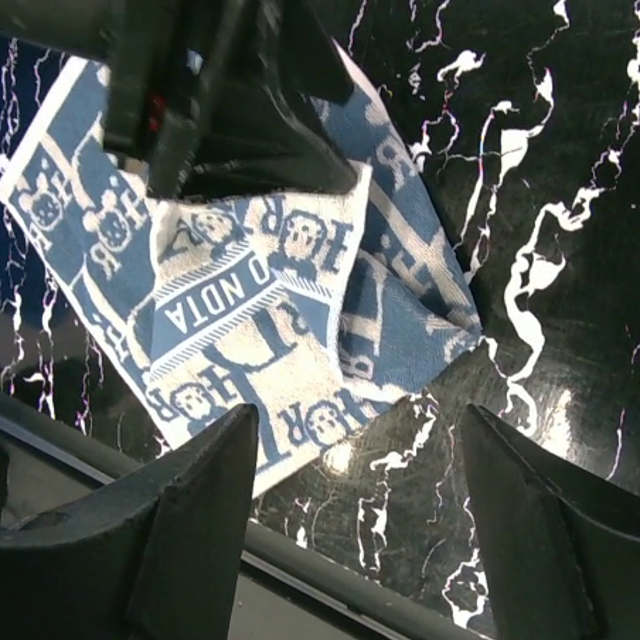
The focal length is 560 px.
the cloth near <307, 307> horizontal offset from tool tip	left 0.026 m
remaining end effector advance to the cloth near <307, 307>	0.111 m
